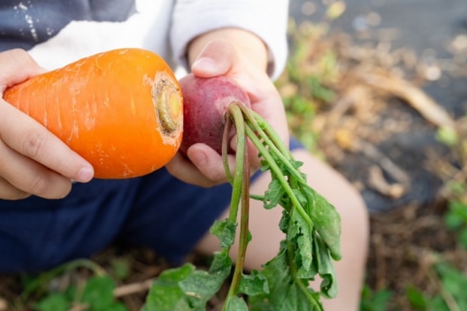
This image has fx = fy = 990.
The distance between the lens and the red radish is 48.4 centimeters.
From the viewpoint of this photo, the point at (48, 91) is 47.7 centimeters away.
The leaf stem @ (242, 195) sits 45.9 centimeters from the camera.
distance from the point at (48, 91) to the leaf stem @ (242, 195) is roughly 10.5 centimeters
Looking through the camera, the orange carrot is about 46.5 centimeters away.
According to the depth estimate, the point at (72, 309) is 64.2 centimeters from the camera.
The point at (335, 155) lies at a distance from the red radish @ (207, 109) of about 26.6 centimeters.
